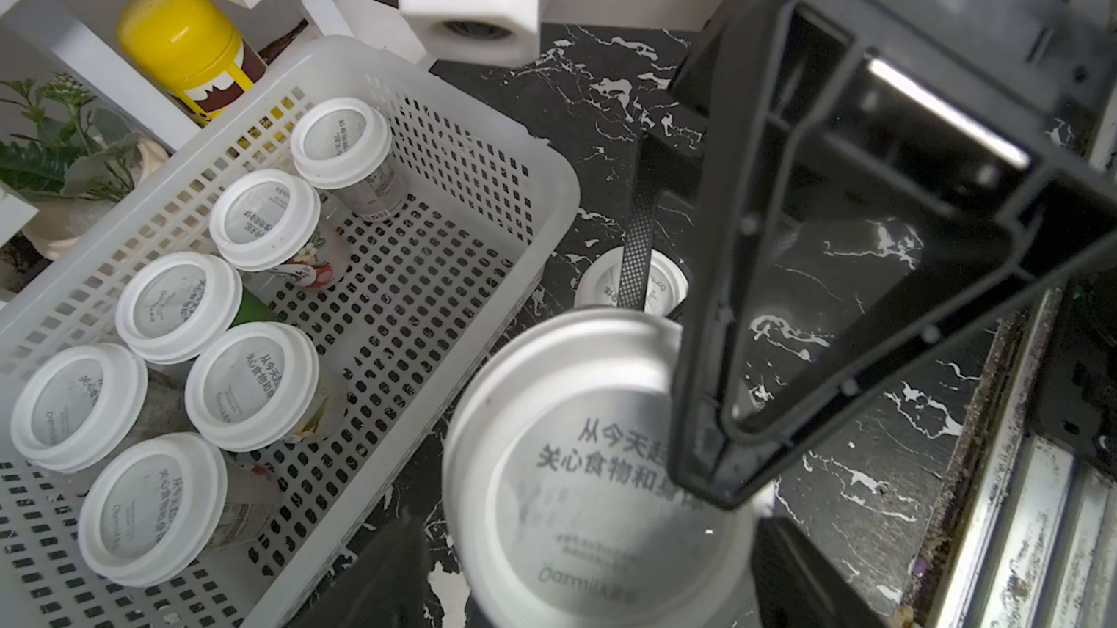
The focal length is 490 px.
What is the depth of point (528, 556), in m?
0.102
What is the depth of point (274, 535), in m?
0.324
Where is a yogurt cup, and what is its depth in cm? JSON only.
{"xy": [175, 502], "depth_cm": 26.6}
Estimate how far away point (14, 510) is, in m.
0.266
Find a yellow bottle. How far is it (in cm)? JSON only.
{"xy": [179, 38], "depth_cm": 35.9}
